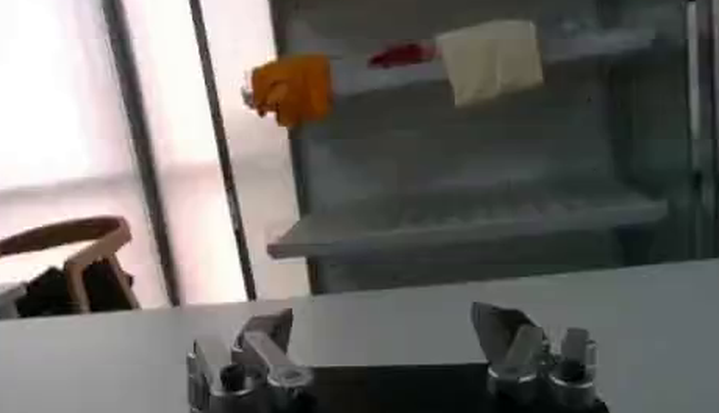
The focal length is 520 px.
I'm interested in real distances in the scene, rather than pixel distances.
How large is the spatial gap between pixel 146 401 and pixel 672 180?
1.040 meters

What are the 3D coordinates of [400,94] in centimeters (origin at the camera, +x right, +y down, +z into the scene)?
(11.9, -31.7, 147.5)

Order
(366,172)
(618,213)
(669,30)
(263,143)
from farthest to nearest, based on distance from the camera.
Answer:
(263,143) → (366,172) → (618,213) → (669,30)

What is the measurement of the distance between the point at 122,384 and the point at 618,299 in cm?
51.1

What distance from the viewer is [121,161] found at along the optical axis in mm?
2006

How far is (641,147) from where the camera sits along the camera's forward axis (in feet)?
4.026

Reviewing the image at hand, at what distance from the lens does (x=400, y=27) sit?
1.469 metres

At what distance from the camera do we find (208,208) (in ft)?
6.384

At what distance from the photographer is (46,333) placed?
70.6 centimetres

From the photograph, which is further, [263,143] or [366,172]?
[263,143]

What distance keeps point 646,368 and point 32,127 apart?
229.0 cm

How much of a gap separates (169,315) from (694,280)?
63.7 cm

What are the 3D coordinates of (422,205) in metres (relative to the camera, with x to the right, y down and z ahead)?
(0.170, -0.002, 1.385)

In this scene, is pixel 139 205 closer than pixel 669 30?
No

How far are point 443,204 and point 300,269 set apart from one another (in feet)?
2.017

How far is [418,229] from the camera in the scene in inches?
46.44

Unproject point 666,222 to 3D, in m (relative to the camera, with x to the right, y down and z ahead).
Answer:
(0.669, 0.036, 1.103)

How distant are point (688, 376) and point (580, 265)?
113.1 cm

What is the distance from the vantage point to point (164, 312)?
710 mm

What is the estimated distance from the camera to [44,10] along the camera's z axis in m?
1.939

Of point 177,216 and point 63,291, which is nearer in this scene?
point 63,291

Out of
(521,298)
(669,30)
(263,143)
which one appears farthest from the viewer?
(263,143)

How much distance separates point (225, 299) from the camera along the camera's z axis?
2.011m
